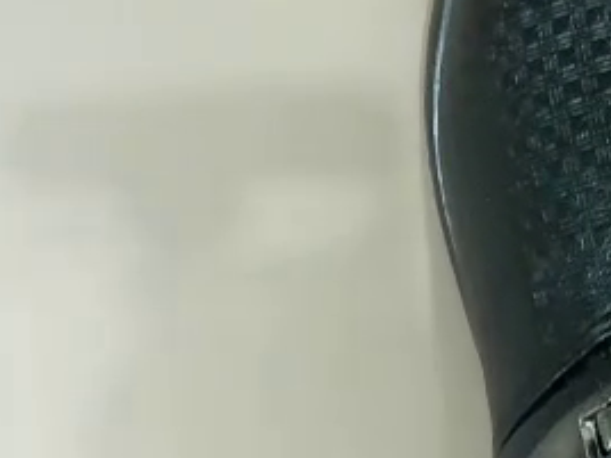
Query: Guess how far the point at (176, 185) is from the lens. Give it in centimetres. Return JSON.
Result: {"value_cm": 16.7}
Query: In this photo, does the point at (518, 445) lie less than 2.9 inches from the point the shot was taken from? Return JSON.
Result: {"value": false}
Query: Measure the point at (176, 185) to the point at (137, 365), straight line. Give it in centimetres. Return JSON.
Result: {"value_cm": 3.9}
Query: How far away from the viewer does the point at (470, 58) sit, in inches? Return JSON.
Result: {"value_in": 5.6}
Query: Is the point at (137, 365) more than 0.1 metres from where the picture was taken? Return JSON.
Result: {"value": true}
